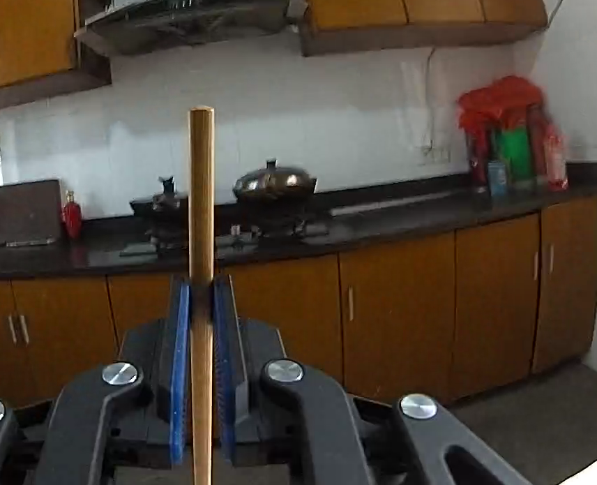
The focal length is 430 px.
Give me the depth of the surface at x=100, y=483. 5.4cm
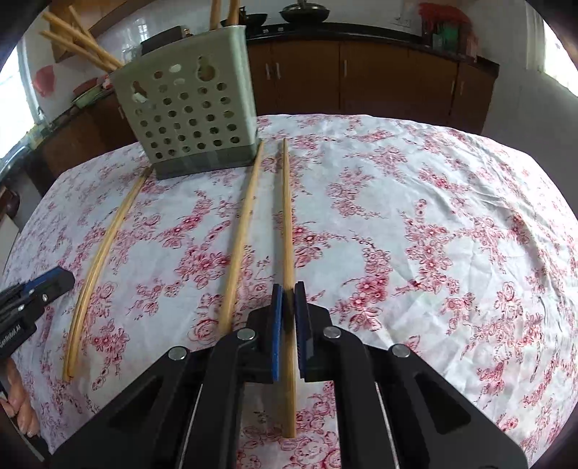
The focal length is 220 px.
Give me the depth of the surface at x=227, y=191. 19.8cm
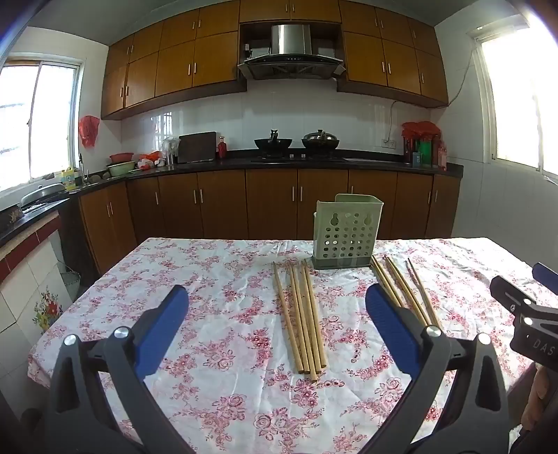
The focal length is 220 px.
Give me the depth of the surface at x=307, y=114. 185.1cm
